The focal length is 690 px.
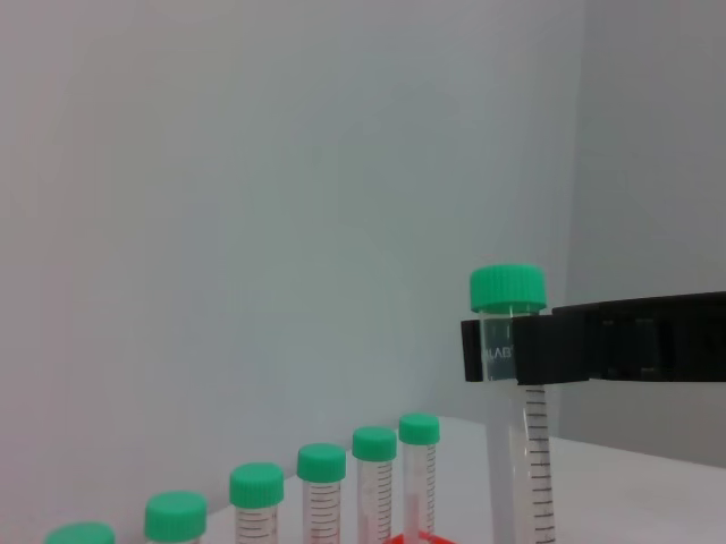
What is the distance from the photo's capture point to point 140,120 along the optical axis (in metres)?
0.436

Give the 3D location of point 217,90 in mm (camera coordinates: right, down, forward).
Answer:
(-96, -129, 482)

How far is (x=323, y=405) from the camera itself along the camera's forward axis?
59.1 cm

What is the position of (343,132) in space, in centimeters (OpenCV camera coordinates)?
(-1.1, -12.3, 59.1)

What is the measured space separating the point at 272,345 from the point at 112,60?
234 mm

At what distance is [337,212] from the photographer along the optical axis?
1.940 feet

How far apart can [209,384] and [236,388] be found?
0.026 m

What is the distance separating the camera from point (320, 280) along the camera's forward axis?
1.900ft

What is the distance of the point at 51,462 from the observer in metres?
0.406

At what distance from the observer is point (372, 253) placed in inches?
24.98

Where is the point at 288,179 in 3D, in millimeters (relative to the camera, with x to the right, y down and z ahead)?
(-52, -75, 541)

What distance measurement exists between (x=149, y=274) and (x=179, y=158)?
3.17 inches

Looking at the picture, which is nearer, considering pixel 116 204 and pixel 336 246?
pixel 116 204

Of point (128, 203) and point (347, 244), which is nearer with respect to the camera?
point (128, 203)

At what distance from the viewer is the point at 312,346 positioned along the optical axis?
576 mm

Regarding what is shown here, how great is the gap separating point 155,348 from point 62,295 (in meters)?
0.074

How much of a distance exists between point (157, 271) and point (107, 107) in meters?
0.106

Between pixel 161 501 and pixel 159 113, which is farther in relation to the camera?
pixel 159 113

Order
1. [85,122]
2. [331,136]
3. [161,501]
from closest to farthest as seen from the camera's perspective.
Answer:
[161,501] < [85,122] < [331,136]

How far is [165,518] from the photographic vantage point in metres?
0.238

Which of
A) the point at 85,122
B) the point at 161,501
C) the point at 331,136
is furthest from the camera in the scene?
the point at 331,136

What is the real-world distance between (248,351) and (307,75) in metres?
0.224

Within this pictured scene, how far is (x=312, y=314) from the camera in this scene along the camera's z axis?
0.574m
